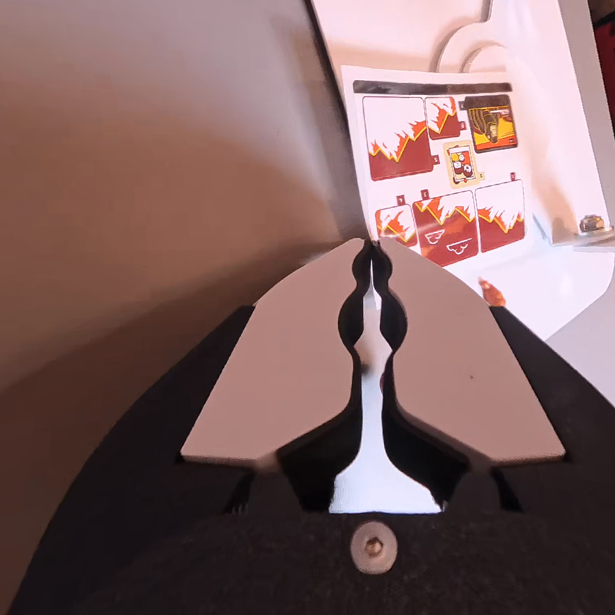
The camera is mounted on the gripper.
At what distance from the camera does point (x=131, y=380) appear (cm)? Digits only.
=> 12.0
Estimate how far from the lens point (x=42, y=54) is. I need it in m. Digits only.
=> 0.109
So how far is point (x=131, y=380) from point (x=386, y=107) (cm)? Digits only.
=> 12.1
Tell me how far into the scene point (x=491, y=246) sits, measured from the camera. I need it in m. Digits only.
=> 0.168
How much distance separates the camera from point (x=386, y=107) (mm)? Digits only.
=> 138
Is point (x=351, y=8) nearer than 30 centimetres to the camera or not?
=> yes
